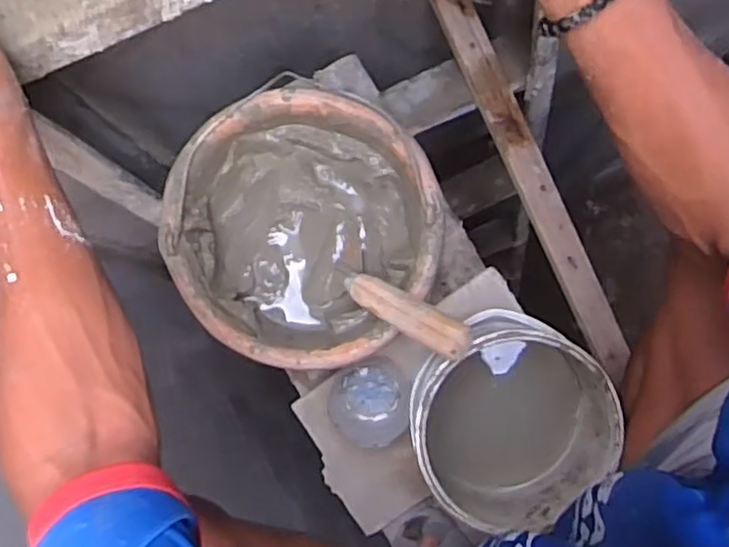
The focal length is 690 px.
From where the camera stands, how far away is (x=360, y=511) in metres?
0.836

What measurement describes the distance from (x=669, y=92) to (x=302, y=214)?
0.419m

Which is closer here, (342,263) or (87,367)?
(87,367)

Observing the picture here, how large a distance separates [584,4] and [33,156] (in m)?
0.352

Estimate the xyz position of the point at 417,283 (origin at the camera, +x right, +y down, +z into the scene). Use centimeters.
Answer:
(5.1, 0.9, 65.8)

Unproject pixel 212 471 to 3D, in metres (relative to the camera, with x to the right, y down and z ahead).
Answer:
(-0.287, 0.377, 1.343)

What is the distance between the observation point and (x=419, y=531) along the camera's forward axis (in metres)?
0.840

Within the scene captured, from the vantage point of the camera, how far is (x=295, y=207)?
72.4 centimetres

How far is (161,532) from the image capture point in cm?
36.1

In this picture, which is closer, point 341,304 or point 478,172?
point 341,304

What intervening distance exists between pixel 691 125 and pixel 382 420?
50.0 cm

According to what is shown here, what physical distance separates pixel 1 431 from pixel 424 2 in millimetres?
685

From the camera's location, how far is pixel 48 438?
0.395m

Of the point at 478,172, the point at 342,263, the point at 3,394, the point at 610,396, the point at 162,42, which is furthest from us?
the point at 478,172

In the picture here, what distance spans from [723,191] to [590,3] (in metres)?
0.137

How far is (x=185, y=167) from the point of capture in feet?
2.158

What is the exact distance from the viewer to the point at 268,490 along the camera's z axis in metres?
1.636

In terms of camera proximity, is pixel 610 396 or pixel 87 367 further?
pixel 610 396

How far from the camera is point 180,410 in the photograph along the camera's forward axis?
4.375 feet

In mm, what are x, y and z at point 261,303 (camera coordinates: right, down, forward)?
(-106, 31, 729)

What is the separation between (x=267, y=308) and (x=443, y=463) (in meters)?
0.257

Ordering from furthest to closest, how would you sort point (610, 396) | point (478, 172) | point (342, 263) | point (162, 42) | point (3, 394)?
point (478, 172) → point (162, 42) → point (342, 263) → point (610, 396) → point (3, 394)

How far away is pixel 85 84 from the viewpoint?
816mm
